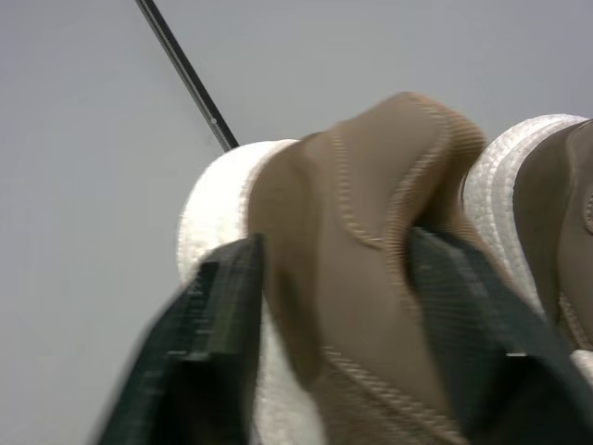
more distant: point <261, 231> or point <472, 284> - point <261, 231>
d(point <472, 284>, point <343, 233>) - 4 centimetres
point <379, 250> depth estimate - 9 centimetres
